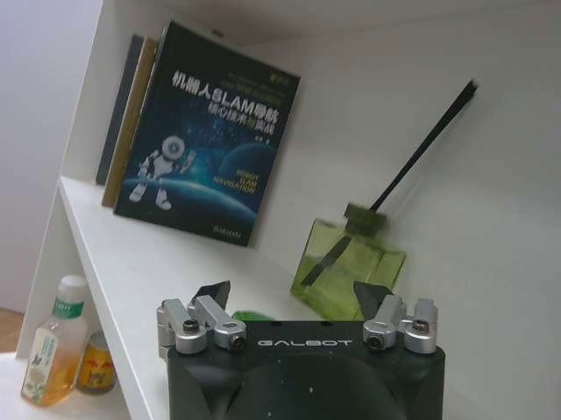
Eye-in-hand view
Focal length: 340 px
Of the pair the spot at x=134, y=112 and the green diffuser bottle near x=350, y=270, the one farther out is the spot at x=134, y=112.
The depth of the spot at x=138, y=155 is 426mm.
The distance between the lens and the spot at x=173, y=259 is 363mm.
